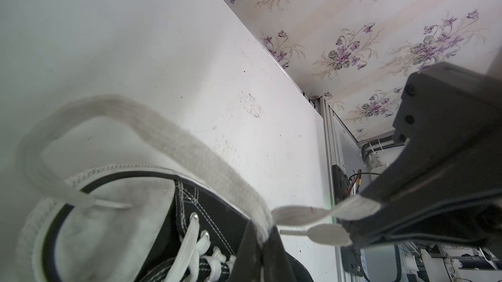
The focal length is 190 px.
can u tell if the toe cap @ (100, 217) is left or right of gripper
Left.
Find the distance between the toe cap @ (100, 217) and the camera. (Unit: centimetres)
9.7 cm.
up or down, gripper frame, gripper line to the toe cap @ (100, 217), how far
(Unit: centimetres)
Up 0.3 cm.
